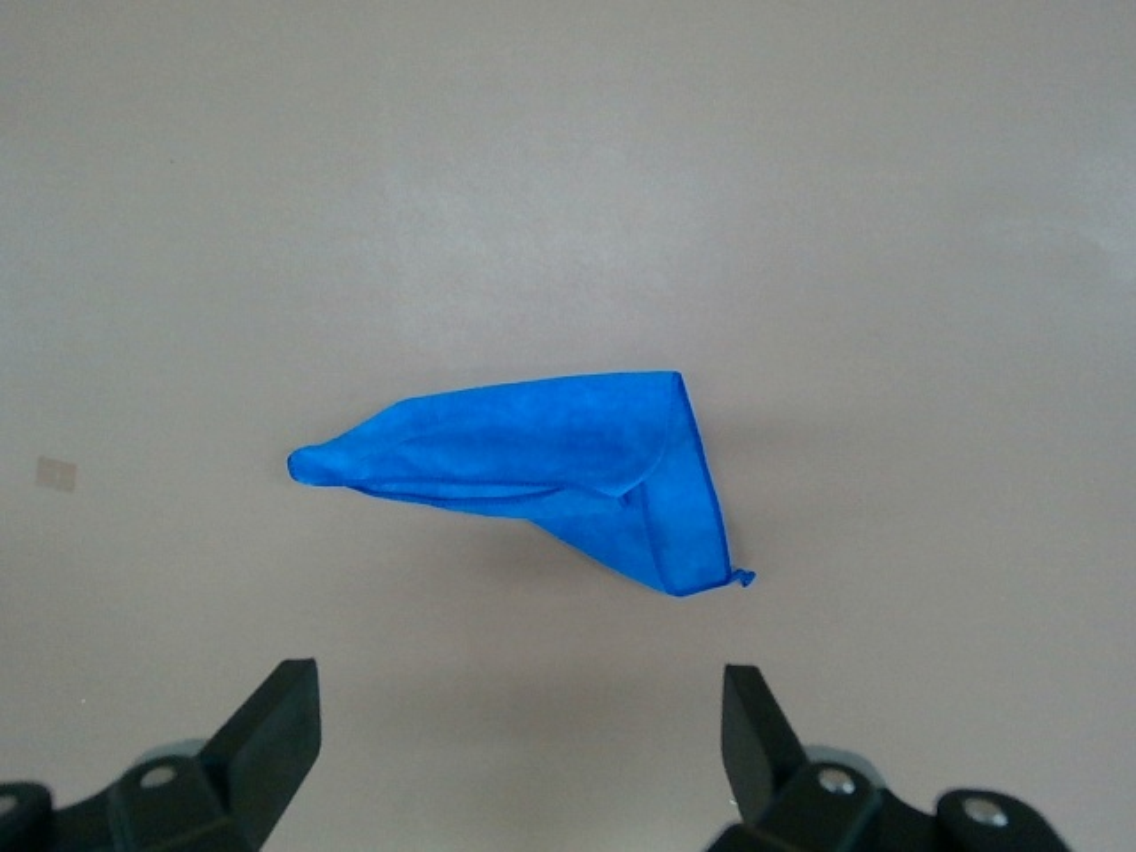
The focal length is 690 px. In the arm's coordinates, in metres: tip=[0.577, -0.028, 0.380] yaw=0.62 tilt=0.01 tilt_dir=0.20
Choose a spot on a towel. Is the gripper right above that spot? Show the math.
Towel: pixel (551, 480)
Going straight down, the gripper lands at: (548, 447)
Offset right in the image ≈ 0.001 m
Offset up in the image ≈ -0.026 m
Image right, in the arm's axes = (cos(yaw), sin(yaw)) = (cos(0.62), sin(0.62)) = (0.814, 0.581)
Image up, in the arm's axes = (-sin(yaw), cos(yaw)) = (-0.581, 0.814)
Move = offset right * image right + offset up * image up = 0.001 * (0.814, 0.581) + (-0.026) * (-0.581, 0.814) = (0.016, -0.021) m
New position = tip + move = (0.577, -0.028) + (0.016, -0.021) = (0.593, -0.049) m
Distance to move = sqrt(0.016^2 + (-0.021)^2) = 0.026 m
Lined up (within 0.02 m)? 0.026 >= 0.02, so no
